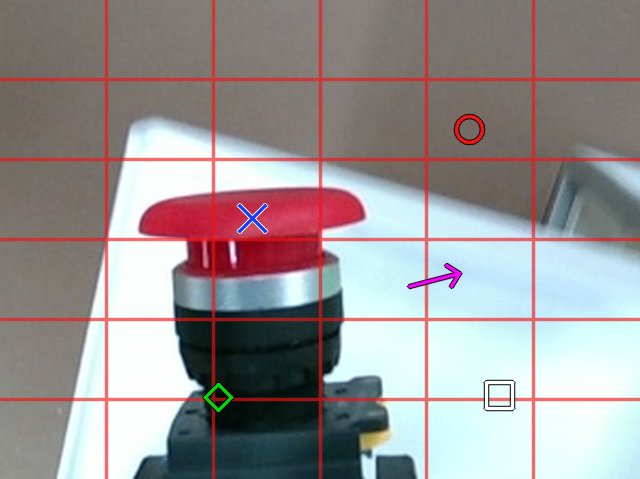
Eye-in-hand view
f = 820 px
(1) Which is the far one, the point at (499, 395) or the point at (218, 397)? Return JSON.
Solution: {"result": "point at (499, 395)"}
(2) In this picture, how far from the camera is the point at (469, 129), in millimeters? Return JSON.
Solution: {"result_mm": 378}
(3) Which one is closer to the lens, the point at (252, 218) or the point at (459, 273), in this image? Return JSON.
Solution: {"result": "point at (252, 218)"}
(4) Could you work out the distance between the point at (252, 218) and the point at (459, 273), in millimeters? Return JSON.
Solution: {"result_mm": 163}
